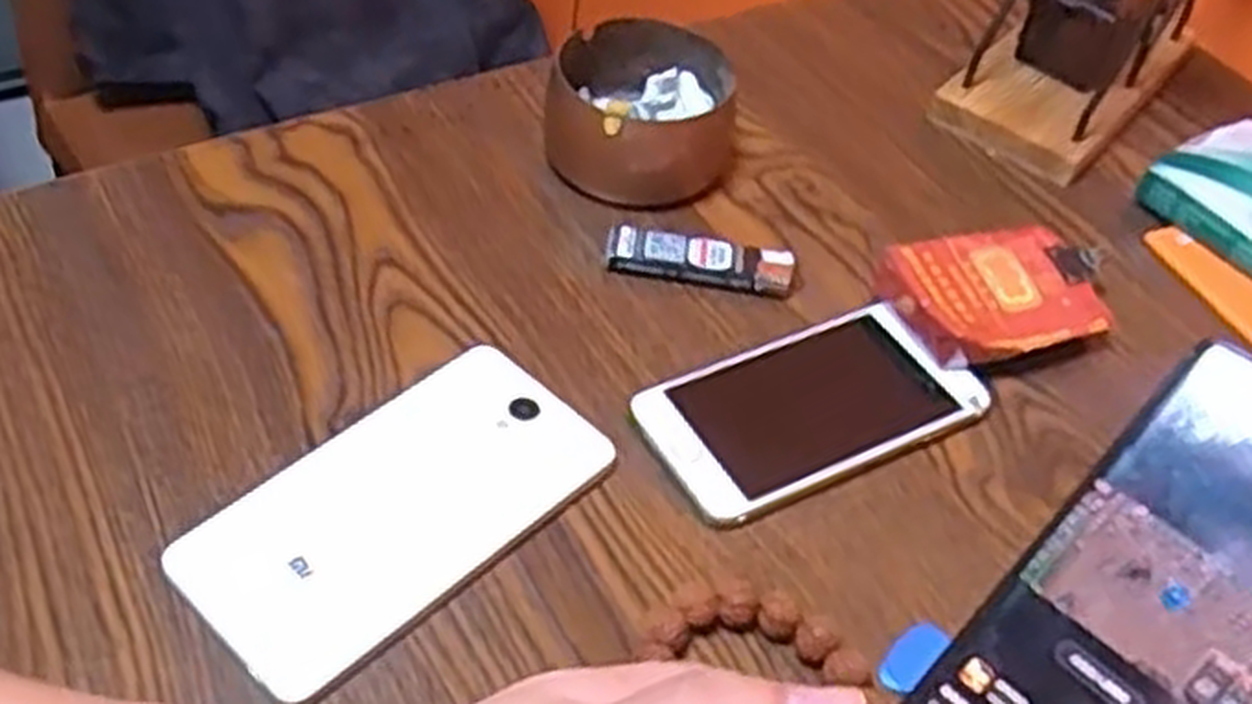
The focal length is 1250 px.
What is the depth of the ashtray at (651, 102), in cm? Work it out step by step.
Edges: (544, 114), (736, 114)
Actual size ≈ 9.1 cm
Size in the image = 736 - 544 = 192 px
Distance = focal length × actual size / size in the image = 1250 × 9.1 / 192 = 59.2 cm
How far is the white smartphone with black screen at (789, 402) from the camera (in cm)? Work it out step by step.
Edges: (684, 496), (971, 370)
Actual size ≈ 12.3 cm
Size in the image = √((971 - 684)² + (496 - 370)²) = 313 px
Distance = focal length × actual size / size in the image = 1250 × 12.3 / 313 = 49.1 cm
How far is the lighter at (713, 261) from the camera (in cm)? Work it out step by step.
Edges: (606, 244), (797, 277)
Actual size ≈ 8.4 cm
Size in the image = √((797 - 606)² + (277 - 244)²) = 194 px
Distance = focal length × actual size / size in the image = 1250 × 8.4 / 194 = 54.1 cm
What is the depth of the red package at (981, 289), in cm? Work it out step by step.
Edges: (884, 297), (1089, 257)
Actual size ≈ 8.9 cm
Size in the image = √((1089 - 884)² + (297 - 257)²) = 209 px
Distance = focal length × actual size / size in the image = 1250 × 8.9 / 209 = 53.2 cm
